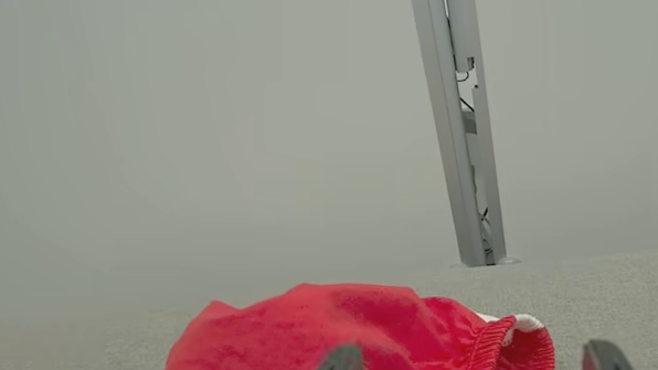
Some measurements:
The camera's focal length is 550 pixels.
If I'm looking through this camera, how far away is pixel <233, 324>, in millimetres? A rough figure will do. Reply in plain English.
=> The camera sees pixel <233, 324> at a depth of 223 mm.
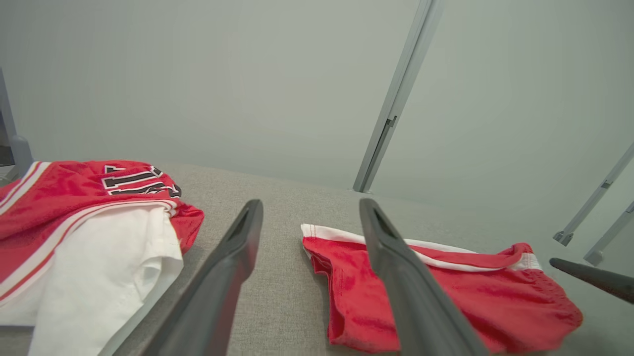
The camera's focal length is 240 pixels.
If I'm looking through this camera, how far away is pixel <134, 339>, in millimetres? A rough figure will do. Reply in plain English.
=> The camera sees pixel <134, 339> at a depth of 170 mm.
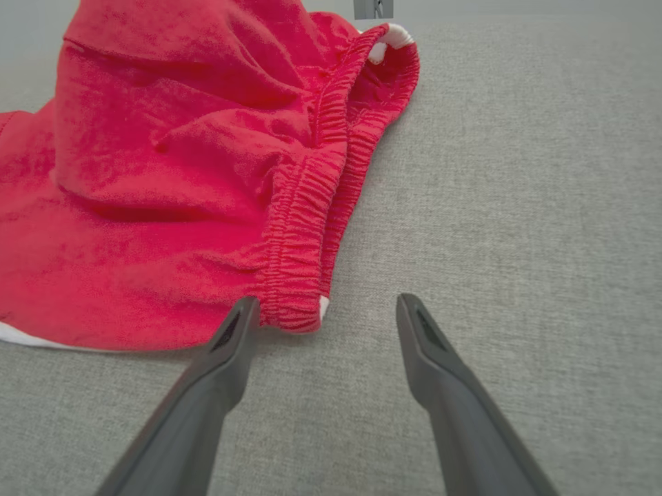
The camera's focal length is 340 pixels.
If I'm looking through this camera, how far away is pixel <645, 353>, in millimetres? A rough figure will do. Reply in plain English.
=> The camera sees pixel <645, 353> at a depth of 117 mm.
